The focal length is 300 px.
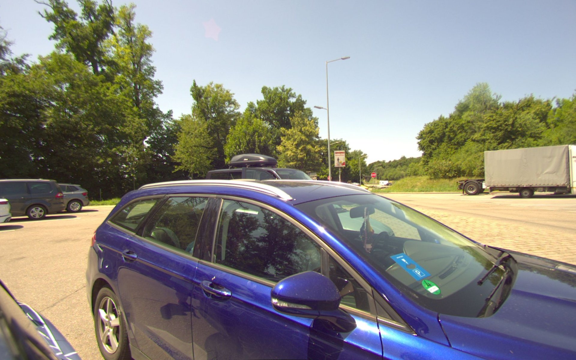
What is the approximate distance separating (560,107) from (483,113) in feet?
26.9

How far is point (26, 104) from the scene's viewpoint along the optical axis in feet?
71.4

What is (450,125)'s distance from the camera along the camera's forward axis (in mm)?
44872

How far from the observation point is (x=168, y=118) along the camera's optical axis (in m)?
43.3

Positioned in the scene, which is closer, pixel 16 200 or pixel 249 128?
pixel 16 200

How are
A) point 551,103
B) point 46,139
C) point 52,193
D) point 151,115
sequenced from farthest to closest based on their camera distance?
point 551,103 > point 151,115 > point 46,139 > point 52,193

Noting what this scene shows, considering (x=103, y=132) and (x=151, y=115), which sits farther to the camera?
(x=151, y=115)

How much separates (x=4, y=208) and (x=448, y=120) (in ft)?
172

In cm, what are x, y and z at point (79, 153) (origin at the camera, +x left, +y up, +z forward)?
(1651, 199, 2429)

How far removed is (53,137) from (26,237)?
70.2ft

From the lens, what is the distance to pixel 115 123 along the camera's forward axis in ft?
89.8

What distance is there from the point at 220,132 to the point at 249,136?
15.7 meters

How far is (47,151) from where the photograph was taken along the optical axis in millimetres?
24404

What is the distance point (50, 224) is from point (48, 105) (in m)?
18.8

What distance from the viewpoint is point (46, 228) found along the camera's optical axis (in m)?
10.4

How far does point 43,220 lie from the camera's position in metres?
12.7

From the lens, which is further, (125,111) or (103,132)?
(125,111)

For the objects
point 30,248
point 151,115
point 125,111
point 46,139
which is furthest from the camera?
point 151,115

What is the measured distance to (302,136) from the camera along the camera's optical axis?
24.0 meters

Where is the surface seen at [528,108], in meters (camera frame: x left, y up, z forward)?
(-32.00, 8.91, 39.06)

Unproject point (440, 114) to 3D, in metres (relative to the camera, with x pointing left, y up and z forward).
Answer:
(-25.13, 9.98, 47.90)

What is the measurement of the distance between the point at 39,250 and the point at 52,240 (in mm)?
1424

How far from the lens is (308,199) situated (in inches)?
99.0
